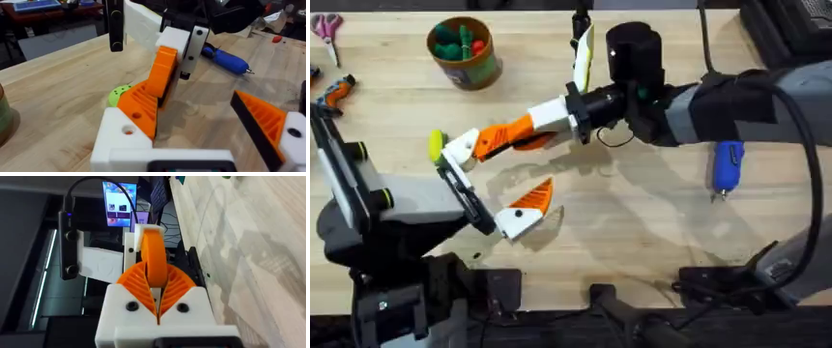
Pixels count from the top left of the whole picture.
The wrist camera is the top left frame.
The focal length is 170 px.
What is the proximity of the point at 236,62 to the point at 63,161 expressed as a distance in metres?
0.496

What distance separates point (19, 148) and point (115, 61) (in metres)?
0.341

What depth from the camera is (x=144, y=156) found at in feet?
0.304

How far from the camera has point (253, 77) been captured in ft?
1.711

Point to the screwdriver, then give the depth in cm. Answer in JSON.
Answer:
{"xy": [227, 59], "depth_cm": 53.2}

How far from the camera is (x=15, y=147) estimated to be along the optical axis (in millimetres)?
309

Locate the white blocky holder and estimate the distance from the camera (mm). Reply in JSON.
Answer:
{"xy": [117, 136], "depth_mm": 110}

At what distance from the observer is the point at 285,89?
0.484 meters

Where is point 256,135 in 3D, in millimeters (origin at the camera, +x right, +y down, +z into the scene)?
(77, 35, 128)

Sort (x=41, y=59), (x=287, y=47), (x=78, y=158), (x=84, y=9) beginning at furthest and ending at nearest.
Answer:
(x=84, y=9) → (x=287, y=47) → (x=41, y=59) → (x=78, y=158)

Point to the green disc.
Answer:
[117,94]

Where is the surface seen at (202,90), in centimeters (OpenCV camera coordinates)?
(13.6, 0.7, 46.2)

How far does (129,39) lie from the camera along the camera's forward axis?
0.707m

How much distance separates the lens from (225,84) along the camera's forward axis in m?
0.492

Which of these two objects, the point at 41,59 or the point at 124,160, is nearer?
the point at 124,160

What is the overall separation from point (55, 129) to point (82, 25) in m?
1.381

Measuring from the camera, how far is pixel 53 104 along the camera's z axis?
39.9 centimetres

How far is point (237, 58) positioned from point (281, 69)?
0.179 metres

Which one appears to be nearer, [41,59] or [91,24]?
[41,59]

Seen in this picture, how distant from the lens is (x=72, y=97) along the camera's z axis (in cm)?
41.8
